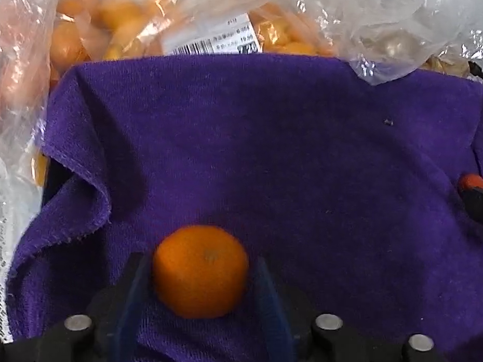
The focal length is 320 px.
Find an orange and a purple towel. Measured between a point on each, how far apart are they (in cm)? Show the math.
Orange: pixel (200, 264), depth ≈ 11.1 cm
Purple towel: pixel (333, 175), depth ≈ 17.2 cm
Offset across the image ≈ 8.2 cm
Depth offset = 17.2 − 11.1 = 6.1 cm
Distance = √(offset across the image² + depth offset²) = √(8.2² + 6.1²) = 10.2 cm
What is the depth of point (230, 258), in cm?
11.5
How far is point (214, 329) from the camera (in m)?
0.131
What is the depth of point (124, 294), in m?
0.090
